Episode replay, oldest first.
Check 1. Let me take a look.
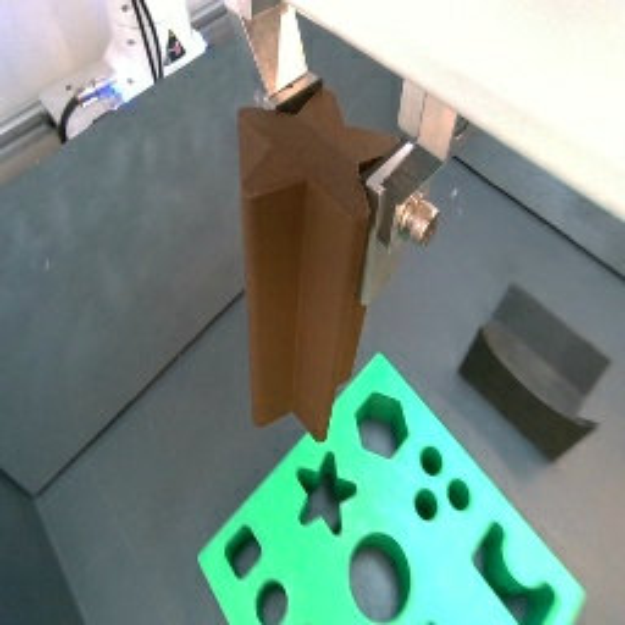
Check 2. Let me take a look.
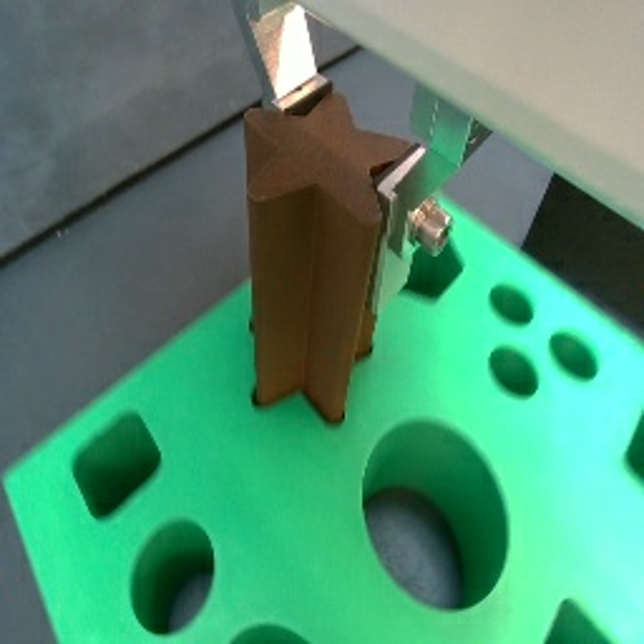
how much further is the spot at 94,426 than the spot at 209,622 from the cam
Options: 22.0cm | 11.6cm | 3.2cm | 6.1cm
3.2cm
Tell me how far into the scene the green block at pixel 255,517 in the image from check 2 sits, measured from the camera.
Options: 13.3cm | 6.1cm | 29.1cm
13.3cm
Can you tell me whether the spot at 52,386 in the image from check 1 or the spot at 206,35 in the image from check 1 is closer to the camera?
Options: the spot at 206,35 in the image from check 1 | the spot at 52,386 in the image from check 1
the spot at 52,386 in the image from check 1
